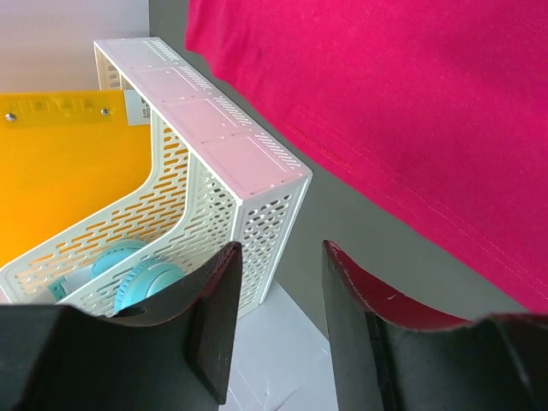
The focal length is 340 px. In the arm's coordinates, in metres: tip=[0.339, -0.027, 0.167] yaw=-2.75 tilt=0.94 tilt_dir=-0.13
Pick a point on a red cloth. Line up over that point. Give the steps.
Red cloth: at (415, 98)
Where the gripper would land: (442, 174)
Offset right in the image: about -0.027 m
Offset up in the image: about 0.048 m
Image right, in the arm's axes = (cos(yaw), sin(yaw)) = (cos(-2.75), sin(-2.75)) = (-0.924, -0.382)
Image up, in the arm's axes = (-sin(yaw), cos(yaw)) = (0.382, -0.924)
Move = offset right * image right + offset up * image up = -0.027 * (-0.924, -0.382) + 0.048 * (0.382, -0.924) = (0.043, -0.034) m
Target = tip + move = (0.339, -0.027) + (0.043, -0.034) = (0.382, -0.061) m
Distance to move = sqrt(0.043^2 + (-0.034)^2) = 0.055 m
Lined up to begin with (within 0.02 m)? 0.055 >= 0.02, so no
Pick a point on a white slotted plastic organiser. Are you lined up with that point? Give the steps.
White slotted plastic organiser: at (223, 183)
Where the gripper would land: (442, 174)
Offset right in the image: about -0.143 m
Offset up in the image: about -0.026 m
Image right, in the arm's axes = (cos(yaw), sin(yaw)) = (cos(-2.75), sin(-2.75)) = (-0.924, -0.382)
Image up, in the arm's axes = (-sin(yaw), cos(yaw)) = (0.382, -0.924)
Move = offset right * image right + offset up * image up = -0.143 * (-0.924, -0.382) + (-0.026) * (0.382, -0.924) = (0.122, 0.079) m
Target = tip + move = (0.339, -0.027) + (0.122, 0.079) = (0.461, 0.052) m
Distance to move = sqrt(0.122^2 + 0.079^2) = 0.145 m
Lined up (within 0.02 m)? 0.145 >= 0.02, so no
